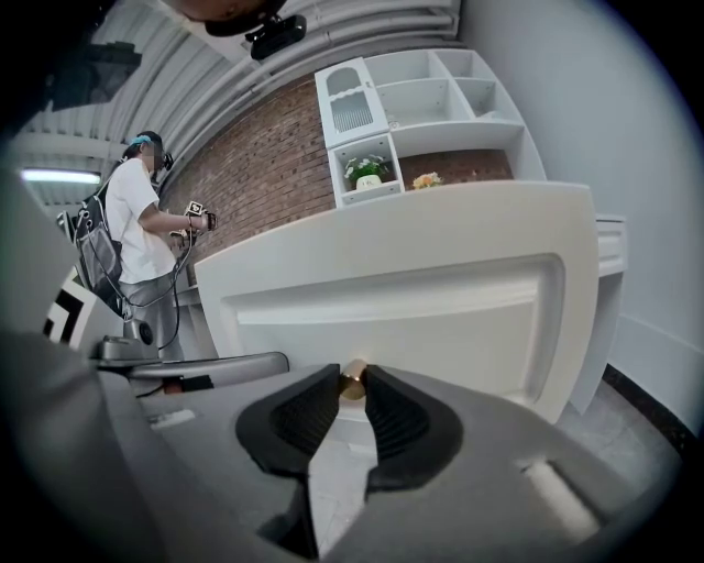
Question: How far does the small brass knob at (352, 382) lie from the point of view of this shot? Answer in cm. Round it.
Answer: 10cm

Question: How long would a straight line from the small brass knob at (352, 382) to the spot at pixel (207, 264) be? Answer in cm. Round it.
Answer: 18cm

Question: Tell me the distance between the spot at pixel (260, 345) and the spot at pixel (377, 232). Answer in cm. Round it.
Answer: 14cm

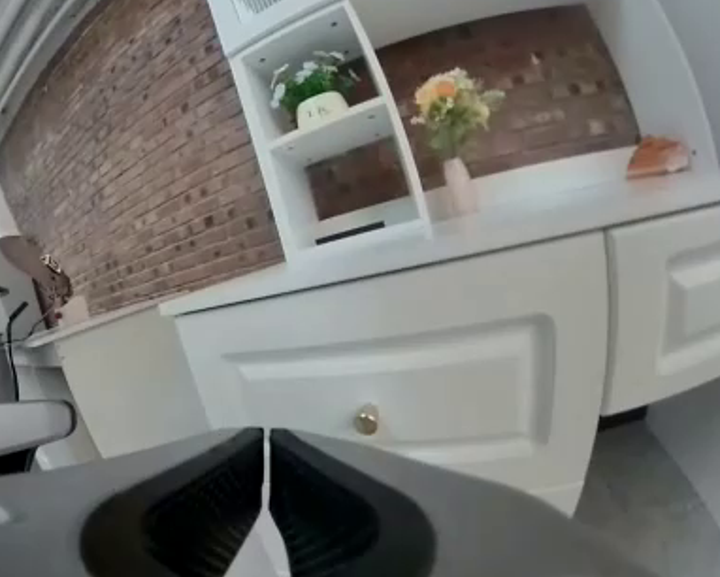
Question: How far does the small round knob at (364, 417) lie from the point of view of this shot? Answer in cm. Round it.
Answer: 23cm

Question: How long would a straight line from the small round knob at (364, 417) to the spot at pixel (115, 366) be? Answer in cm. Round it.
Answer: 80cm

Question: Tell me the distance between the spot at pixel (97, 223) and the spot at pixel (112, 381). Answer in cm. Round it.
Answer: 95cm

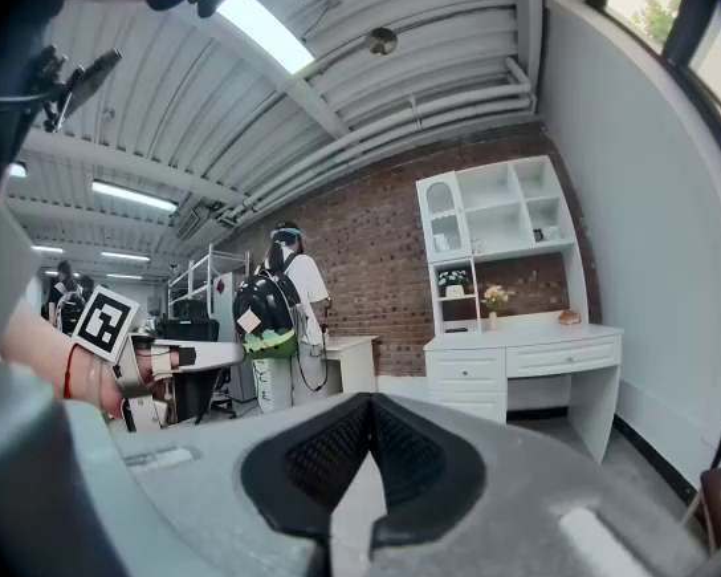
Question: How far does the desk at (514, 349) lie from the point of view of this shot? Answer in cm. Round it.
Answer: 74cm

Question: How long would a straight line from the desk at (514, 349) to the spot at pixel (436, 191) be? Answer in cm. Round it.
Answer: 116cm

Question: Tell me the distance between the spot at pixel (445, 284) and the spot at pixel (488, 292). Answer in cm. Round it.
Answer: 29cm

